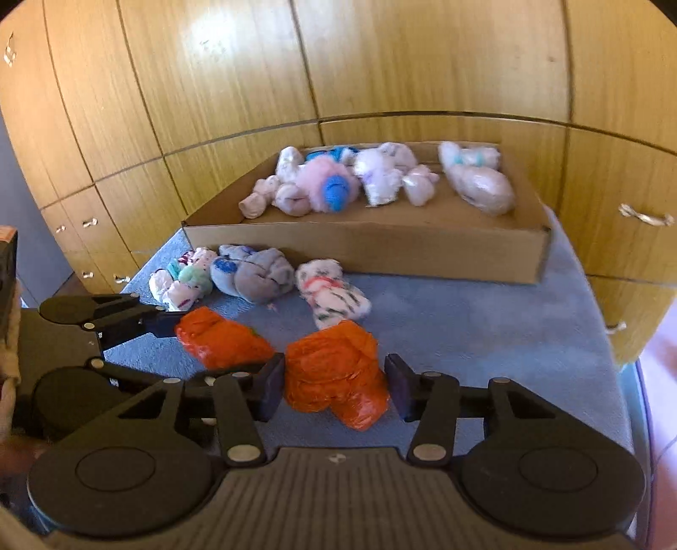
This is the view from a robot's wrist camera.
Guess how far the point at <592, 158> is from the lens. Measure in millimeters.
Estimated at 286 mm.
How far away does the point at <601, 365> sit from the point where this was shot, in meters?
Its depth is about 0.12 m.
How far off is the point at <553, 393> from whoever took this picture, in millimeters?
118 mm.
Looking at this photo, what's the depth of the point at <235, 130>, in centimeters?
Roughly 41 cm.
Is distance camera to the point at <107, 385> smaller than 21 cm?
yes
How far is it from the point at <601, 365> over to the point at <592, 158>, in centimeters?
My estimate is 33 cm.
